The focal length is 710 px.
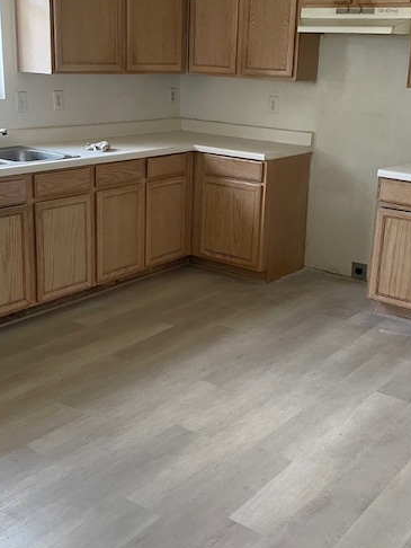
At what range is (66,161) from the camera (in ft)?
12.6

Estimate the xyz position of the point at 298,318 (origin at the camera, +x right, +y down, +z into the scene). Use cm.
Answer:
(55, 26, 416)

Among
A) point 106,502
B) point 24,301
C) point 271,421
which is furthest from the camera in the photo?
point 24,301

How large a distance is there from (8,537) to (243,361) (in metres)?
1.58

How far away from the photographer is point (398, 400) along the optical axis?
10.6 ft

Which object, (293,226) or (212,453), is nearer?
(212,453)

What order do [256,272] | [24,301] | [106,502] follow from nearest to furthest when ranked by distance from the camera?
1. [106,502]
2. [24,301]
3. [256,272]

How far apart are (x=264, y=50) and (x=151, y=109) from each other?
103cm

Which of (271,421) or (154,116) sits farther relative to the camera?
(154,116)

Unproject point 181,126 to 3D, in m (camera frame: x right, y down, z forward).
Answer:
(-0.18, -1.15, 5.48)

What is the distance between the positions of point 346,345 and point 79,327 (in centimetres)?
146

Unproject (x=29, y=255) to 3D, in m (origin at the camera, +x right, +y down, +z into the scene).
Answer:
(-0.94, -0.10, 3.83)

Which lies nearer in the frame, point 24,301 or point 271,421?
point 271,421

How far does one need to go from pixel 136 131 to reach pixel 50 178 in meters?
1.42

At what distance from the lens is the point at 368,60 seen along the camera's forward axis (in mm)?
4481

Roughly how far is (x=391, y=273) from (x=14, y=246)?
6.94 ft

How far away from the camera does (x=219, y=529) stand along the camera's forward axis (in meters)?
2.35

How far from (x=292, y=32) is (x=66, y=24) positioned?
4.63 feet

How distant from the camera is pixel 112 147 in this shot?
14.4ft

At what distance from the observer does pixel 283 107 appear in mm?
4908

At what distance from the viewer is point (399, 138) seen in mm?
4469

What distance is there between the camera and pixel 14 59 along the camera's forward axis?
163 inches

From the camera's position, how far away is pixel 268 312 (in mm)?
4246
